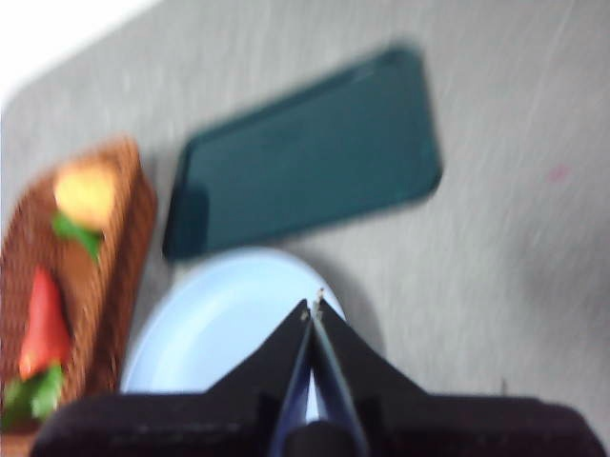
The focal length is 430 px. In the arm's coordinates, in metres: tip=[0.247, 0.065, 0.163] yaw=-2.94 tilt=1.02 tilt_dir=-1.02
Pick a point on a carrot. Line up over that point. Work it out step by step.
Carrot: at (47, 319)
Where the gripper would land: (448, 411)
Error right in the picture ≈ -0.372 m
Error up in the picture ≈ 0.106 m
Picture right, in the arm's axes = (cos(yaw), sin(yaw)) = (cos(-2.94), sin(-2.94)) = (-0.980, -0.200)
Picture up, in the arm's axes = (-sin(yaw), cos(yaw)) = (0.200, -0.980)
Move = error right * picture right + error up * picture up = -0.372 * (-0.980, -0.200) + 0.106 * (0.200, -0.980) = (0.386, -0.029) m
New position = tip + move = (0.247, 0.065) + (0.386, -0.029) = (0.633, 0.036) m
Length of the move = sqrt(0.386^2 + (-0.029)^2) = 0.387 m
Lined up before moving (within 0.02 m)? 0.387 >= 0.02, so no
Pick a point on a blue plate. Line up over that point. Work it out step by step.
Blue plate: at (220, 325)
Where the gripper would land: (448, 411)
Error right in the picture ≈ -0.170 m
Error up in the picture ≈ 0.074 m
Picture right, in the arm's axes = (cos(yaw), sin(yaw)) = (cos(-2.94), sin(-2.94)) = (-0.980, -0.200)
Picture up, in the arm's axes = (-sin(yaw), cos(yaw)) = (0.200, -0.980)
Move = error right * picture right + error up * picture up = -0.170 * (-0.980, -0.200) + 0.074 * (0.200, -0.980) = (0.181, -0.039) m
New position = tip + move = (0.247, 0.065) + (0.181, -0.039) = (0.428, 0.026) m
Length of the move = sqrt(0.181^2 + (-0.039)^2) = 0.185 m
Lined up before moving (within 0.02 m)? 0.185 >= 0.02, so no
